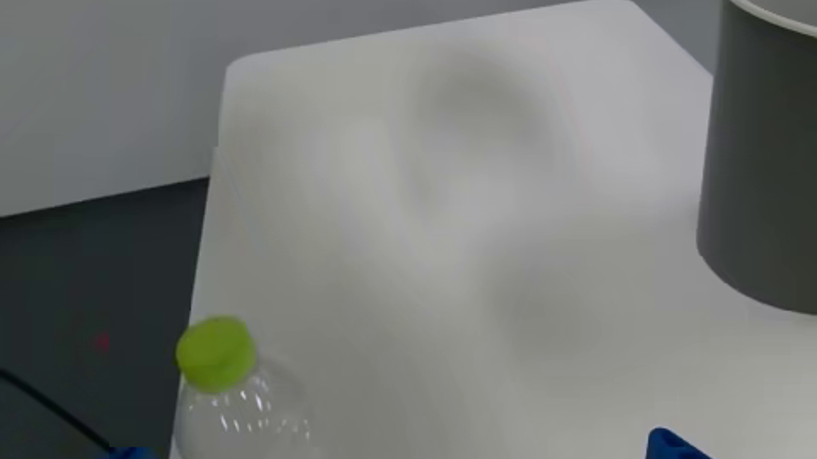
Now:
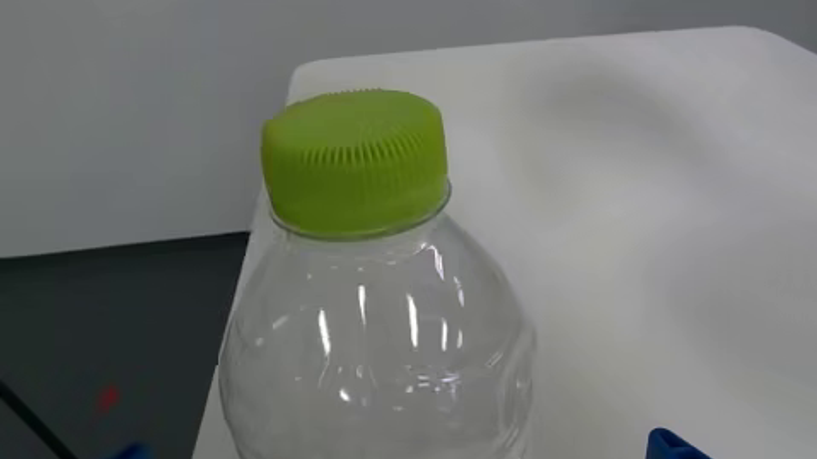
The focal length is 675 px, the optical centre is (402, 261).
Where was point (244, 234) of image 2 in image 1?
[205, 180]
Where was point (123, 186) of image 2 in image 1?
[86, 145]
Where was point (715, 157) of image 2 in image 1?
[556, 154]
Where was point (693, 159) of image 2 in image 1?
[539, 157]
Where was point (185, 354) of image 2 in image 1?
[164, 298]
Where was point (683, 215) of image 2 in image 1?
[519, 213]
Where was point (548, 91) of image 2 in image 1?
[438, 87]
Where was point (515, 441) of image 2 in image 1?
[376, 403]
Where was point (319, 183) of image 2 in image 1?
[199, 375]
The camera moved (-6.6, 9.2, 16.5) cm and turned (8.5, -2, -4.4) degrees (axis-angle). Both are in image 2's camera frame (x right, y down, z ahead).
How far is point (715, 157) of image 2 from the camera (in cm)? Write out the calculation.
In image 1: (556, 154)
Lens distortion: small
Without the rotation = (556, 154) rotated by (-8.5, 2, 4.4) degrees = (583, 267)
Shift in x = 583 - 715 = -132 px
Pixels from centre = 583 - 402 = 181 px
Depth = (focal length × move right - pixels from centre × move ahead) / shift = (675 × (-6.6) - 181 × 16.5) / (-132) = (-4455 - 2986.5) / (-132) = -7441.5 / (-132) = 56.4 cm
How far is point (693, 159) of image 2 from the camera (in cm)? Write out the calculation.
In image 1: (539, 157)
Lens distortion: small
Without the rotation = (539, 157) rotated by (-8.5, 2, 4.4) degrees = (566, 269)
Shift in x = 566 - 693 = -127 px
Pixels from centre = 566 - 402 = 164 px
Depth = (focal length × move right - pixels from centre × move ahead) / shift = (675 × (-6.6) - 164 × 16.5) / (-127) = (-4455 - 2706) / (-127) = -7161 / (-127) = 56.4 cm
